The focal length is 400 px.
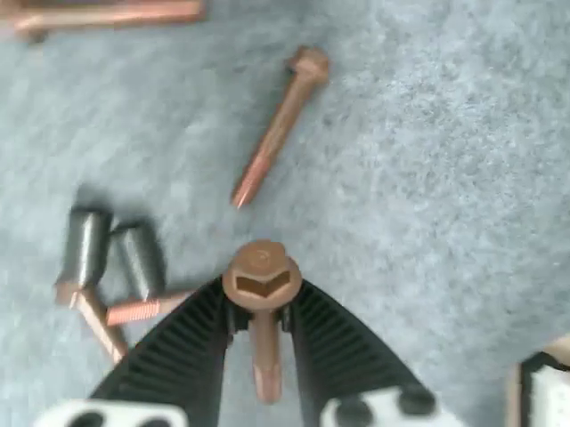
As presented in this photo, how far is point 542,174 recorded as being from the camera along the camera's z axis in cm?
18.9

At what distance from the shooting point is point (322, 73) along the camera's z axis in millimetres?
163

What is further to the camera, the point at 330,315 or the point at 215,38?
the point at 215,38

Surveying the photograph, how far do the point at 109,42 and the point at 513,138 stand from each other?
0.599 feet

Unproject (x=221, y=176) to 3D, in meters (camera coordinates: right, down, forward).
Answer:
(-0.029, -0.017, 0.189)

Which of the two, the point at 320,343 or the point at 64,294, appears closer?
the point at 320,343

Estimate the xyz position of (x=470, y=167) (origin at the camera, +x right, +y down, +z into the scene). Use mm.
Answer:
(87, -21, 188)

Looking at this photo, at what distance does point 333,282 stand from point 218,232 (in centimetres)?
6.4

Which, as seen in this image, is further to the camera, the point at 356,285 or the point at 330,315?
the point at 356,285

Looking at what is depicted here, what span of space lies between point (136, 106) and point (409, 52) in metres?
0.120

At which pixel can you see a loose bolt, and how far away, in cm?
(279, 124), 17.2 cm

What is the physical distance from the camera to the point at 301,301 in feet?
0.379

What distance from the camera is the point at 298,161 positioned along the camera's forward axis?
0.613ft

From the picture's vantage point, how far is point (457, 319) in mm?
216

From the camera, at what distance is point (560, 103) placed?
0.586 ft

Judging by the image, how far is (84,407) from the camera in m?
0.073

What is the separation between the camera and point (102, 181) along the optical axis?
0.190 metres

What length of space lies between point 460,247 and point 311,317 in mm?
125
